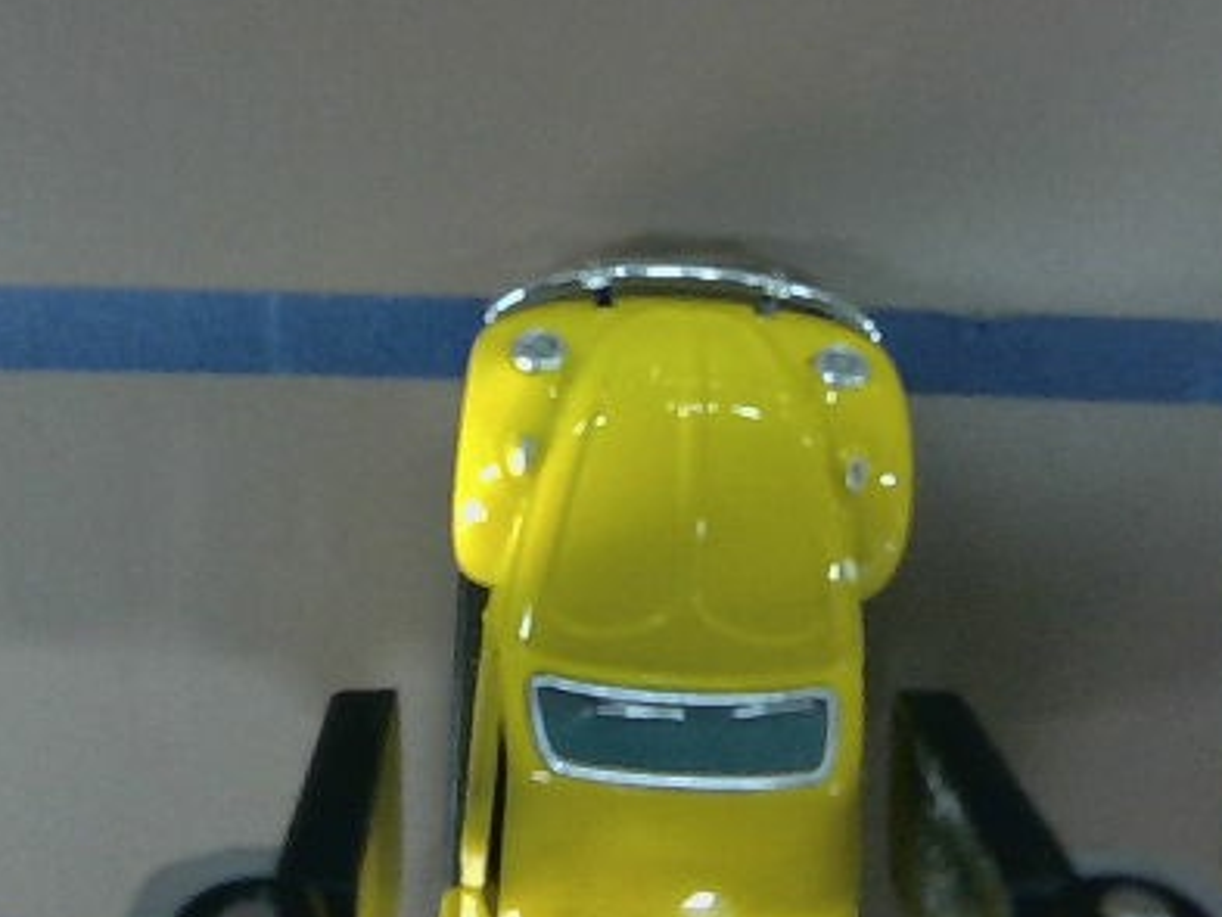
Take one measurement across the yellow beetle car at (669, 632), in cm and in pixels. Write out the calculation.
Actual size ≈ 3.8 cm
Edges: (475, 626), (867, 639)
Apparent size = √((867 − 475)² + (639 − 626)²) = 392 px
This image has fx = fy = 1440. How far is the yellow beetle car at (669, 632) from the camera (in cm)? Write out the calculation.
Depth = focal length × actual size ÷ apparent size = 1440 × 3.8 ÷ 392 = 14.0 cm
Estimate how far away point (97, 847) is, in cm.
17.7
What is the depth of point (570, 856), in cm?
12.2
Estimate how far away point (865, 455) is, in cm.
14.5
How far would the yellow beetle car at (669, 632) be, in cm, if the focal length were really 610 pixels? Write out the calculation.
Depth = focal length × actual size ÷ apparent size = 610 × 3.8 ÷ 392 = 5.9 cm
